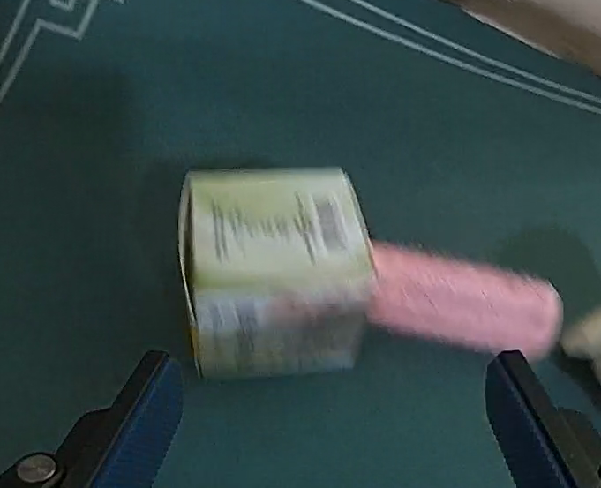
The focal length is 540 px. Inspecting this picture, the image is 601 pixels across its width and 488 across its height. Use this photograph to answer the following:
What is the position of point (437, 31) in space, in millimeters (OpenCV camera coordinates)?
(84, -131, 309)

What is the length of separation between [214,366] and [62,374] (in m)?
0.052

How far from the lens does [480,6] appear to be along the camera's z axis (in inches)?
11.91

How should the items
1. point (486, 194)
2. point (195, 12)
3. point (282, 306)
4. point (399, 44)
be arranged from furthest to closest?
point (399, 44) > point (195, 12) > point (486, 194) > point (282, 306)

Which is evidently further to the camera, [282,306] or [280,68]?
[280,68]

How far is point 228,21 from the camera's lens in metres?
0.271

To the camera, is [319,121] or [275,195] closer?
[275,195]

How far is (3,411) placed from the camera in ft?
0.496

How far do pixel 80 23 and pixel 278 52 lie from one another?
108 millimetres

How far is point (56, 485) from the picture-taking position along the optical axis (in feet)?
0.237

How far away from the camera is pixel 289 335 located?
0.157 meters

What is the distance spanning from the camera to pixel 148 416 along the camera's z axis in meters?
0.096

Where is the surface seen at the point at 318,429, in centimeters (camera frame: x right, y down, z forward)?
(0.5, 5.8, 16.4)

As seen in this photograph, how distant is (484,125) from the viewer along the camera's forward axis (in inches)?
10.77

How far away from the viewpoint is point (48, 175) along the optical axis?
0.214 m

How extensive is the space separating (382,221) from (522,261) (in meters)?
0.063

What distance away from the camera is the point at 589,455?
0.250ft

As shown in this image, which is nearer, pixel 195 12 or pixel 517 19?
pixel 195 12

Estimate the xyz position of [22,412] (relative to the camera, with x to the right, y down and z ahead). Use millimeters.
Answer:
(-90, 55, 152)

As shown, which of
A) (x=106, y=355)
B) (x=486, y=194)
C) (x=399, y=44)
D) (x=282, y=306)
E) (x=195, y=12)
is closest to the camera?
(x=282, y=306)

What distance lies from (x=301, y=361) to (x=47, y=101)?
174 mm

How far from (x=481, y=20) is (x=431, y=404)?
0.256 meters

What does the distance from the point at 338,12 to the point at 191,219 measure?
0.193 meters
